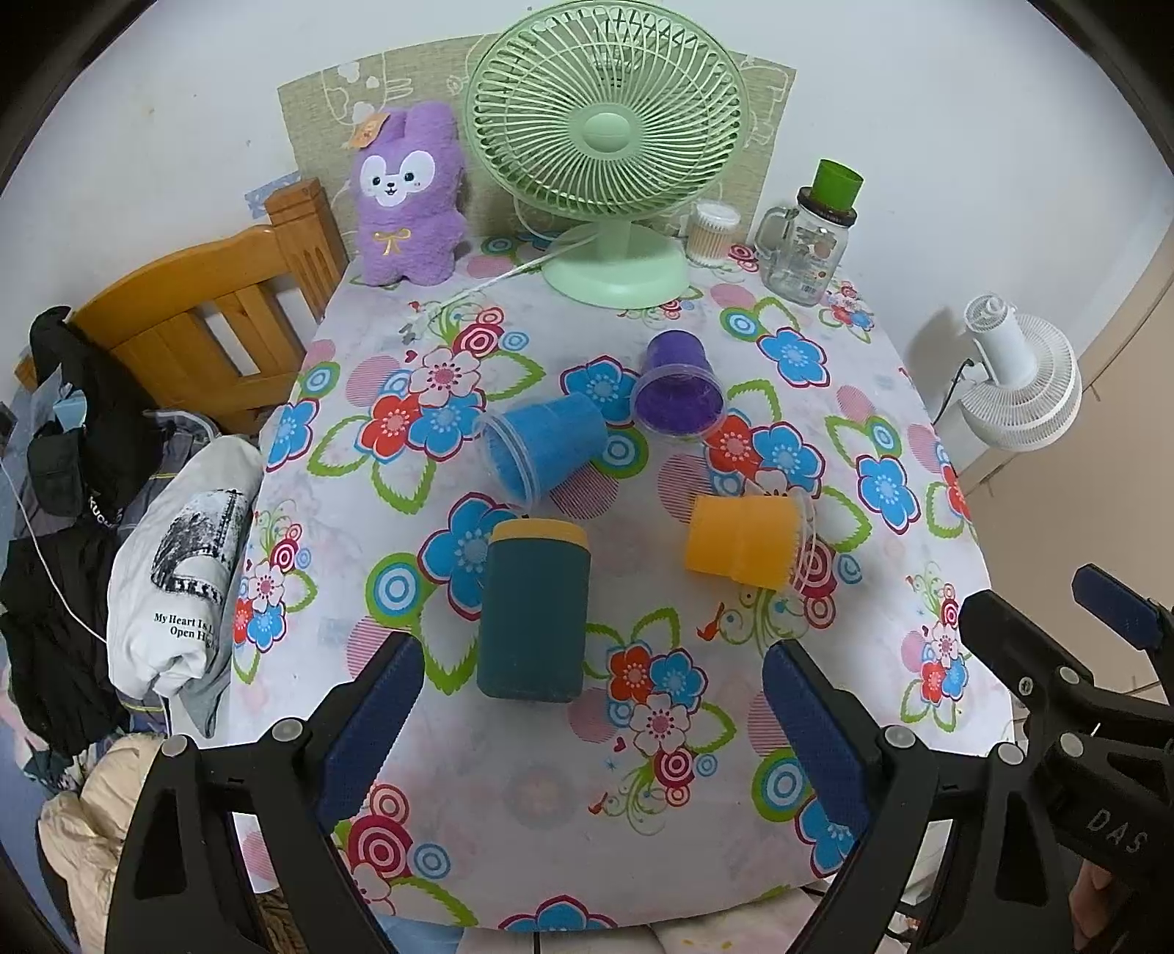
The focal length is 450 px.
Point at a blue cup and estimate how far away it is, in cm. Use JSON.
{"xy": [532, 445], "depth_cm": 29.6}
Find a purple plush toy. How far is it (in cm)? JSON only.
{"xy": [405, 180], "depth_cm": 35.7}
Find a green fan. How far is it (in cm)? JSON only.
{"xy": [593, 137], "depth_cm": 24.5}
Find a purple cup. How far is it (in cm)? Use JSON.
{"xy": [679, 398], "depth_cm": 37.0}
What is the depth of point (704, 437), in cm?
38.4
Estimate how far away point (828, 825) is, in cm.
24.5
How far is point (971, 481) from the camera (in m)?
1.09
